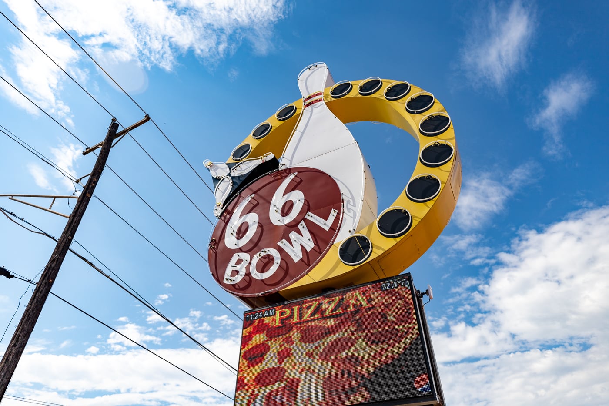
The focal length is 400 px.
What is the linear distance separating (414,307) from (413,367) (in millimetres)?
1365

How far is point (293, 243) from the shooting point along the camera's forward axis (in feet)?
39.3

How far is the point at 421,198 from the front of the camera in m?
10.5

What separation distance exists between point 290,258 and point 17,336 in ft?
21.7

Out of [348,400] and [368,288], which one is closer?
[348,400]

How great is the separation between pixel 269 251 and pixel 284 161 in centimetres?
369

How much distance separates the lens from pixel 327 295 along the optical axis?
1013cm

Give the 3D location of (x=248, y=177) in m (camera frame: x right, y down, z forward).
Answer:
(-2.07, -0.93, 14.82)

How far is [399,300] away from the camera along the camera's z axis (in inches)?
356

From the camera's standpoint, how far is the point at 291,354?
9375 millimetres

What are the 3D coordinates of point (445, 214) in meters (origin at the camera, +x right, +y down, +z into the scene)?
(3.77, 0.30, 10.80)

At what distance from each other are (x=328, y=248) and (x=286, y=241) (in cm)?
152

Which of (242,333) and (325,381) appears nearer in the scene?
(325,381)

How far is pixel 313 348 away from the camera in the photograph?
30.1 feet

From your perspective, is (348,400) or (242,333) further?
(242,333)

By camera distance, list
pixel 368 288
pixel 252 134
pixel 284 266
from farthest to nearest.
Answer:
1. pixel 252 134
2. pixel 284 266
3. pixel 368 288

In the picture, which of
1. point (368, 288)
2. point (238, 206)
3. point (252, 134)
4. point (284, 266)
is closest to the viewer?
point (368, 288)

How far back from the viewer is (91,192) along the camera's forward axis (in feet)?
30.3

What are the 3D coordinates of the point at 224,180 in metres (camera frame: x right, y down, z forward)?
(-3.03, -0.86, 15.31)

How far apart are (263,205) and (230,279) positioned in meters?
2.78

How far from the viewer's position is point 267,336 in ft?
33.2

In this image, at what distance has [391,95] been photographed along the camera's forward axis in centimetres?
1410

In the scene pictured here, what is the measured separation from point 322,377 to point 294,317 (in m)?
1.88
